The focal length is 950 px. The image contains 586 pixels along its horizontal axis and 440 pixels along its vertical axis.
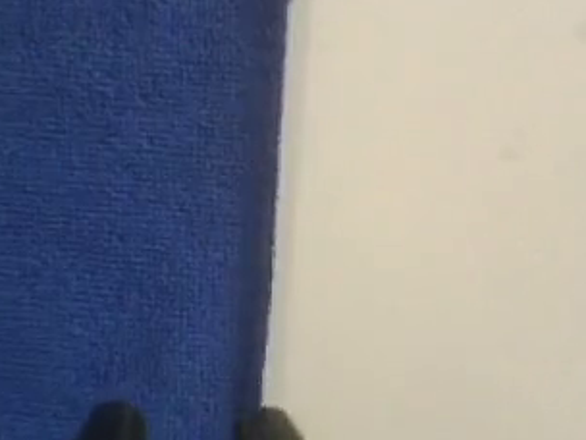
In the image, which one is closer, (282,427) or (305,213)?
(282,427)

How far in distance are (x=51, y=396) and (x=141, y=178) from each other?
1.54 inches

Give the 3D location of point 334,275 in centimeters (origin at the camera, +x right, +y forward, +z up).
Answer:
(0.7, 16.5, -0.9)

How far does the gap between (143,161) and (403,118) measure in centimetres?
4.6

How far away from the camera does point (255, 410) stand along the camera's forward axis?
161mm

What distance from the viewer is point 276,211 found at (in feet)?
0.538

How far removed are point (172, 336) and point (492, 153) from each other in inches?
2.48

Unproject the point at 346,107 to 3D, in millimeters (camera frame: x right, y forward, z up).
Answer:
(9, 165, 19)

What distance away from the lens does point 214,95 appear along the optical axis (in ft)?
0.513

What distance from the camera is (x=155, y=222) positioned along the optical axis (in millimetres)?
155

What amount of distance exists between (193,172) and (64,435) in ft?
0.159

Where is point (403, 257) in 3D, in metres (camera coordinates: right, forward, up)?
(0.019, 0.166, -0.006)

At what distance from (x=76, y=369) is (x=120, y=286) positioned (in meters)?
0.016

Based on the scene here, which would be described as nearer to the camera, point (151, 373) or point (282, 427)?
point (282, 427)

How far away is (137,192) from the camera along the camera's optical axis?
0.154m

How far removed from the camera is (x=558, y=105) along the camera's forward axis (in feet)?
0.556

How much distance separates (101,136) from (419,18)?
58 millimetres

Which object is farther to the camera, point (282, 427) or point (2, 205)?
point (2, 205)

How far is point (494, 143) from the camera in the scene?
16.8 centimetres

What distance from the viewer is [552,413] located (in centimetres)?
16.9

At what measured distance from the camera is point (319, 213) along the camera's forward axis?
0.165 metres
